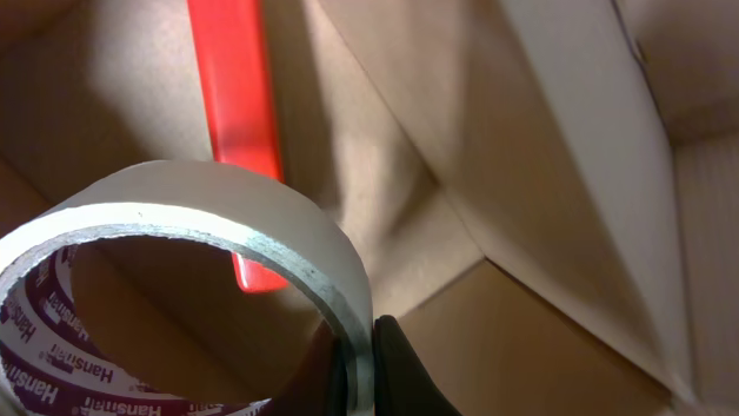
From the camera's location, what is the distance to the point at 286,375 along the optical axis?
18.6cm

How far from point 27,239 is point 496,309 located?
0.503ft

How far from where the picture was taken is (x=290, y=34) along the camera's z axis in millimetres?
146

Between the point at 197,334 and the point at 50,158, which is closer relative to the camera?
the point at 50,158

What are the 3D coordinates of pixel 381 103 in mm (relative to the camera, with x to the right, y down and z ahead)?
(5, -44, 161)

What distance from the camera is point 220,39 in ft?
0.373

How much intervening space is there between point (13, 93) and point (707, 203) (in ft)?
0.845

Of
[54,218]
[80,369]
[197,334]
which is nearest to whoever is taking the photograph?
[54,218]

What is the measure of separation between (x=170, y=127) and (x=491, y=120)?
4.67 inches

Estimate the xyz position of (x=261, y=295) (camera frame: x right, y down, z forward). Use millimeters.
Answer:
(-49, 39, 171)

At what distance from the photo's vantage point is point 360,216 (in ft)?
0.564

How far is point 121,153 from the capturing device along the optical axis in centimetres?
14.4

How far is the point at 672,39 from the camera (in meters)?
0.164

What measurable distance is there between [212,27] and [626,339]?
15.2 cm

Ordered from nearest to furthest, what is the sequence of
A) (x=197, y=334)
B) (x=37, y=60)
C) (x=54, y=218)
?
1. (x=54, y=218)
2. (x=37, y=60)
3. (x=197, y=334)

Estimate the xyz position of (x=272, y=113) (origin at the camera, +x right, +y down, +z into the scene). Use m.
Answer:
(-0.031, -0.030, 0.122)

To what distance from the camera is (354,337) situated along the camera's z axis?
78 mm

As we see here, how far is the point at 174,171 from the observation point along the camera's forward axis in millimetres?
81

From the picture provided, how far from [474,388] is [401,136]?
0.338ft

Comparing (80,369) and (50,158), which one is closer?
(80,369)

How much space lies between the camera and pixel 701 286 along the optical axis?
0.397ft

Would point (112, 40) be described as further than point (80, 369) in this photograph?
Yes

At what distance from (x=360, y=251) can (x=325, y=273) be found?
0.102m
